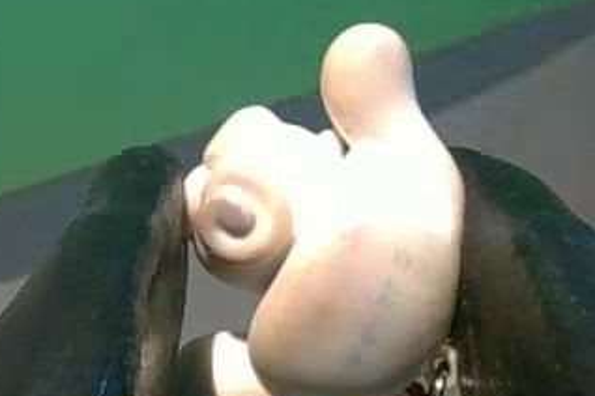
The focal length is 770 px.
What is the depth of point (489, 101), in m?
0.521
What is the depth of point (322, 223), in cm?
8.3
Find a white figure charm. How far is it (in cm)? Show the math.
Pixel: (339, 226)
Edges: (191, 222), (460, 239)
Size in the image = √((460 - 191)² + (239 - 222)²) = 270 px
Real size ≈ 3.1 cm
Distance from the camera = focal length × real size / size in the image = 770 × 3.1 / 270 = 8.8 cm
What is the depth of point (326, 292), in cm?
7.9
